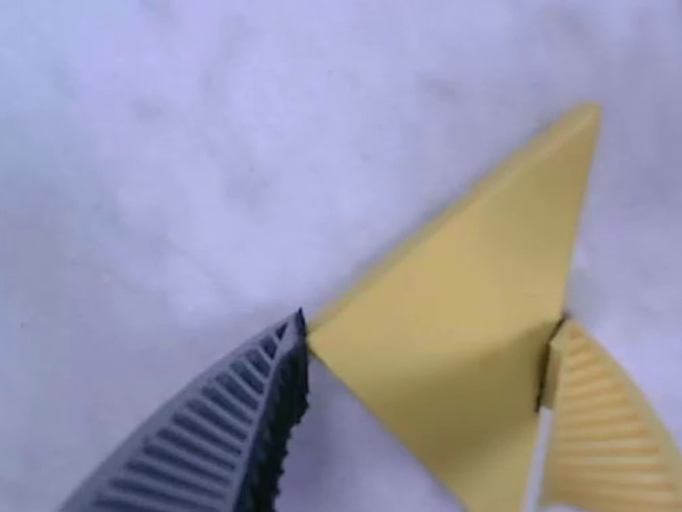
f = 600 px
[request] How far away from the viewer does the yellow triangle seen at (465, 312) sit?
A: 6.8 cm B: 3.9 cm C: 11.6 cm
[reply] C
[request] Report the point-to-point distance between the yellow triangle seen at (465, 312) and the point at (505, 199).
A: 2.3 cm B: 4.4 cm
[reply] A
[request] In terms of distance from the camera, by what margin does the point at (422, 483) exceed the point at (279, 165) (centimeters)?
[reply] 2.2 cm
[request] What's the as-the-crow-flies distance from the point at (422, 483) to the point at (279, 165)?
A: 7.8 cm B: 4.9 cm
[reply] A
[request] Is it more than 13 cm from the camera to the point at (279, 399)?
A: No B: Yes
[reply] A
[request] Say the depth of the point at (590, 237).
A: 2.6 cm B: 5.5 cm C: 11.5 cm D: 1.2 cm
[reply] C
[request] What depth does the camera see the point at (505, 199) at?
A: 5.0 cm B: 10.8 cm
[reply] B
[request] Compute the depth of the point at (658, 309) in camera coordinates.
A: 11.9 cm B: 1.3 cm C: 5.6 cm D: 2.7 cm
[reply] A
